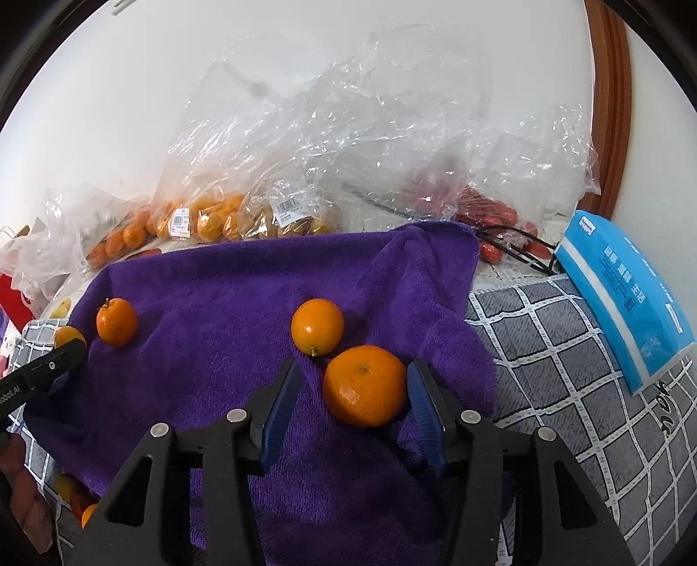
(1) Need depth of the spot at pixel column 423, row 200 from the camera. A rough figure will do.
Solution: Roughly 23 centimetres.
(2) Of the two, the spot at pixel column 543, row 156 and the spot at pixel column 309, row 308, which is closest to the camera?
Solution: Pretty sure it's the spot at pixel column 309, row 308.
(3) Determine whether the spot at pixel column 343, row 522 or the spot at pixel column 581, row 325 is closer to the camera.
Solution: The spot at pixel column 343, row 522 is nearer the lens.
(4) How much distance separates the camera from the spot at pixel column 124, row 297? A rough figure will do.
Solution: The depth is 20 centimetres.
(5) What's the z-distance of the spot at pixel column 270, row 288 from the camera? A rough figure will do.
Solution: Depth: 21 centimetres.
